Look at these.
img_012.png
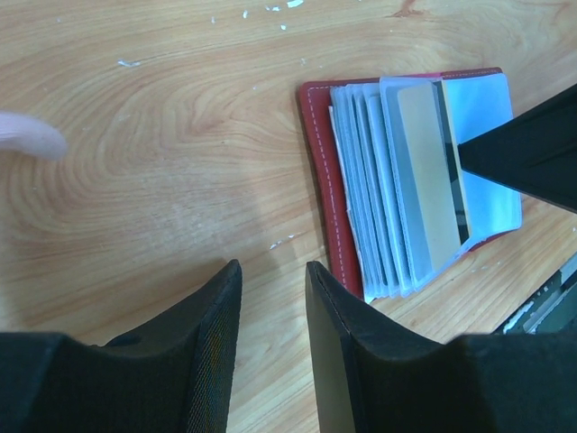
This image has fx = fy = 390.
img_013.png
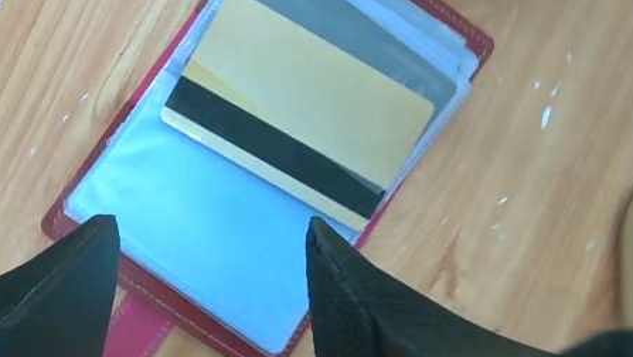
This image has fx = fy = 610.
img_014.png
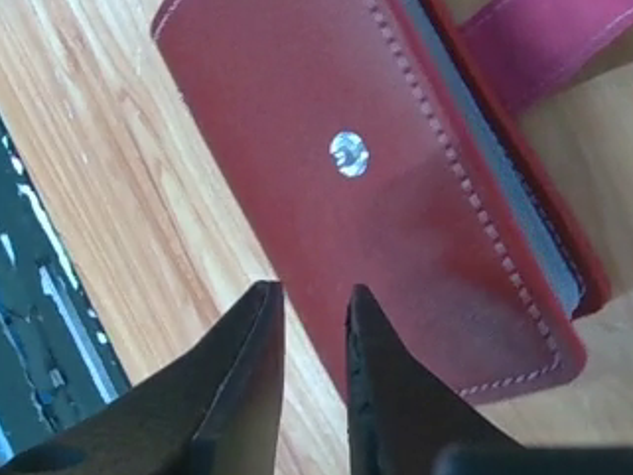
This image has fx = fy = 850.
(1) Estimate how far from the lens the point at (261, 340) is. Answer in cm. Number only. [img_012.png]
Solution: 16.0
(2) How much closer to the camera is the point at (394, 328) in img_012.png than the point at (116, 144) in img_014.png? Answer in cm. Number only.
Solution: 18.1
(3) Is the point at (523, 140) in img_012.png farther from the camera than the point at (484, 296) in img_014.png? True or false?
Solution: True.
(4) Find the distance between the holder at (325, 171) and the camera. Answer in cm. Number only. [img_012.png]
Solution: 16.7
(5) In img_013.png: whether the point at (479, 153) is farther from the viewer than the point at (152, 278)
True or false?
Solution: True.
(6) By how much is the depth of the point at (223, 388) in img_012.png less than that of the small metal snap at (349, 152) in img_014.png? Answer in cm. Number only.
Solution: 5.3
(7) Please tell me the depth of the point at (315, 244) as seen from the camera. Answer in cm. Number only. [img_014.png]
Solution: 18.0
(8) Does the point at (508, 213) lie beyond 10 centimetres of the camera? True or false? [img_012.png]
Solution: True.
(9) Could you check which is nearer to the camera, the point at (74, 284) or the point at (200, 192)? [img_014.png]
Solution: point at (200, 192)
